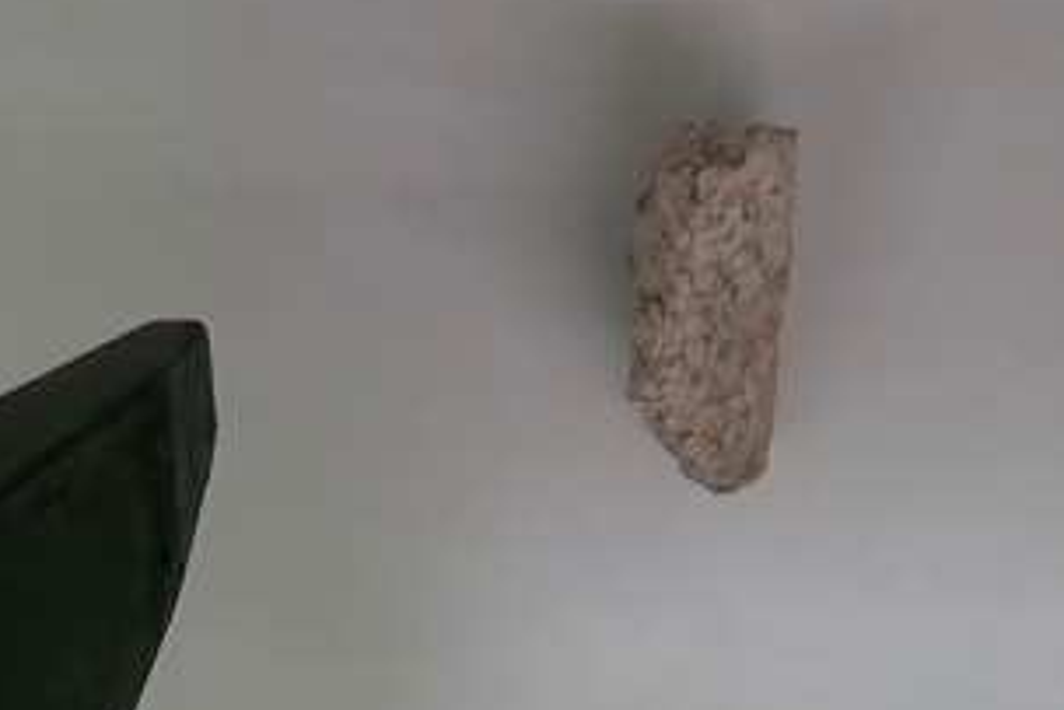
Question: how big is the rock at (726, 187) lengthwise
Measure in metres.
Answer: Approx. 0.061 metres

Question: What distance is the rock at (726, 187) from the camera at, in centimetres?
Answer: Approx. 21.4 centimetres

